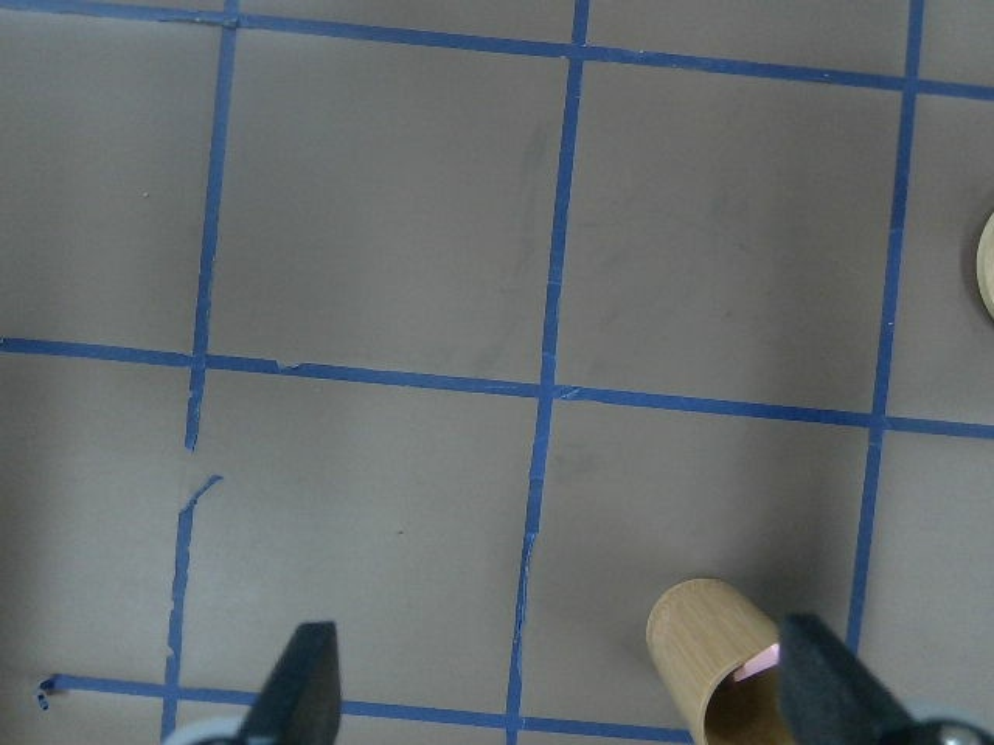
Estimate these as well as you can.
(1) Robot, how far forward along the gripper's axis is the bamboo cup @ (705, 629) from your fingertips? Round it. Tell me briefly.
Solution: Approximately 0.27 m.
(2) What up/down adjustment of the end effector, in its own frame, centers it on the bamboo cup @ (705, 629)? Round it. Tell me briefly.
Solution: Go 0.13 m down.
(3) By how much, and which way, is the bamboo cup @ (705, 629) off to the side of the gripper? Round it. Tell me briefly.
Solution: 0.11 m to the right, roughly.
